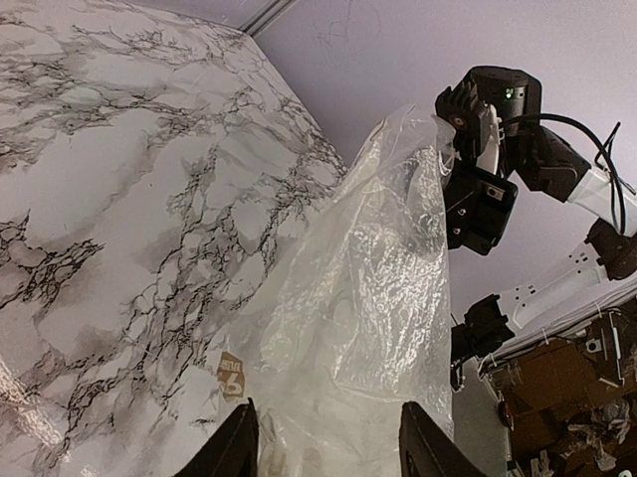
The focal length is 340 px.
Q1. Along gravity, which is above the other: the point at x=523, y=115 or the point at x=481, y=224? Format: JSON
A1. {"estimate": "point at x=523, y=115"}

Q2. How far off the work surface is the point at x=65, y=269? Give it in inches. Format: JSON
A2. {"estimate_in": 0.0}

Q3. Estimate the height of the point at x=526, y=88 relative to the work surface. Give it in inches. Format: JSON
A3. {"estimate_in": 11.8}

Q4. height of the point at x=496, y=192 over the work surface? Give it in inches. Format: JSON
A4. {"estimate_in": 8.5}

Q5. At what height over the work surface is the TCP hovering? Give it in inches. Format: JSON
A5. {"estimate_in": 5.4}

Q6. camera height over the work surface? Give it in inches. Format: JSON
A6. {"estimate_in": 8.1}

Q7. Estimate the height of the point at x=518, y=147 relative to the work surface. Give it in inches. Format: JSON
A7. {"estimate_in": 10.5}

